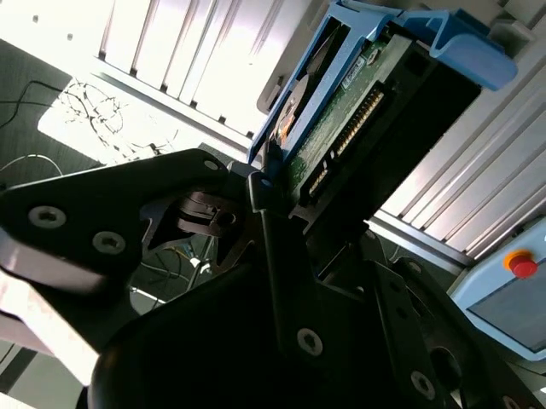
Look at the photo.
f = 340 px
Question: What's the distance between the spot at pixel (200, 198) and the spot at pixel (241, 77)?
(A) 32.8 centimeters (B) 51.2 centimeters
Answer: A

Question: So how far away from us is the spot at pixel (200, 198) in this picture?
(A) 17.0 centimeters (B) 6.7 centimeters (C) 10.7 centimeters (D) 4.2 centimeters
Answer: C

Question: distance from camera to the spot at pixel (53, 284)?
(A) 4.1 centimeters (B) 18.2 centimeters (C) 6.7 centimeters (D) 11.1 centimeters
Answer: C

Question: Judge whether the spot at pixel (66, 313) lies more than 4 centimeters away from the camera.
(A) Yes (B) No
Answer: A

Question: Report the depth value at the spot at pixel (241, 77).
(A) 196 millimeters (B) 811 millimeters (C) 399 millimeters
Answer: C

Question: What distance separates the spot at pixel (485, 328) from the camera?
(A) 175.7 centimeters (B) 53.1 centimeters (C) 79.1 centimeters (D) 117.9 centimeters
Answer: B

